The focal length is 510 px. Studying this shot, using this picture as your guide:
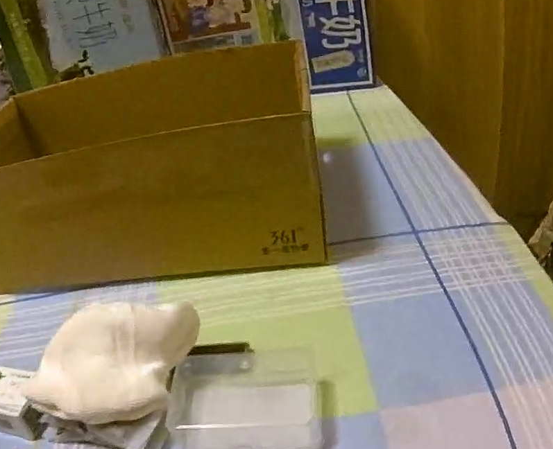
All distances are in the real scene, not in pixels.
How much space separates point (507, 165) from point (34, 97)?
2.738 feet

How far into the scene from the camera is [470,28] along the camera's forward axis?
31.66 inches

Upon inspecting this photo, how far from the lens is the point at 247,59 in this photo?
0.528m

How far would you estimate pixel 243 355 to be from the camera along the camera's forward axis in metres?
0.336

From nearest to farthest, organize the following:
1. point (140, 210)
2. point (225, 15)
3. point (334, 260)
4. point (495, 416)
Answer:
point (495, 416) < point (140, 210) < point (334, 260) < point (225, 15)

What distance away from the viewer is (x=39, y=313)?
415 millimetres

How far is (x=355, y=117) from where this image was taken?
2.152 feet

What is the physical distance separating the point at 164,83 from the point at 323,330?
0.329 m

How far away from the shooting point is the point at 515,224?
103.7 centimetres

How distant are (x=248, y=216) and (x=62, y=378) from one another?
0.181 m

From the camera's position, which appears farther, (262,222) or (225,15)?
(225,15)

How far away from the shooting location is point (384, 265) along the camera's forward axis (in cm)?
41.2

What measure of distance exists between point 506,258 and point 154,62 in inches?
15.47

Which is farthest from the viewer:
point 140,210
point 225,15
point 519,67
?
point 519,67

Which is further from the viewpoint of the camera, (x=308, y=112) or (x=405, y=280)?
(x=405, y=280)

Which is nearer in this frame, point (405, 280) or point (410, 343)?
point (410, 343)

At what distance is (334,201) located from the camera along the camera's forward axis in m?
0.497

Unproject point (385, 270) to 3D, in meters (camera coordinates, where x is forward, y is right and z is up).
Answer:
(0.405, 0.086, -0.034)

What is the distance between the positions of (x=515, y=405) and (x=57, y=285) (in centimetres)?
38.1

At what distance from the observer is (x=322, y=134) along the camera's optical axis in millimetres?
622

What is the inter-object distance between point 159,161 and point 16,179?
11.7 cm

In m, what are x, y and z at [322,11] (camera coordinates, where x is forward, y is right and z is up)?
(0.674, 0.069, 0.296)

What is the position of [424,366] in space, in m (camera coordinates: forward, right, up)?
(0.320, 0.098, -0.088)
